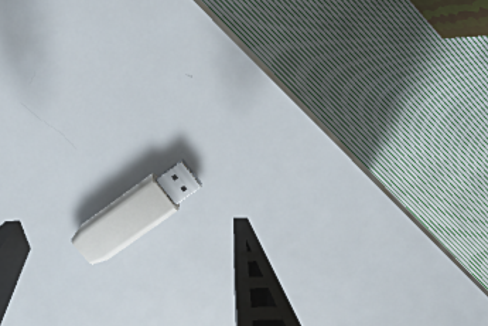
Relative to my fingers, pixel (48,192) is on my left.
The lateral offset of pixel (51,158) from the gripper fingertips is 3.4 centimeters left.
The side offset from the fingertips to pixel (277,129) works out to 4.9 centimeters right.
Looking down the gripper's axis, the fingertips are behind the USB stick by 2.1 centimeters.
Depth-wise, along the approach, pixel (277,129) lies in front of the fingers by 3.8 centimeters.
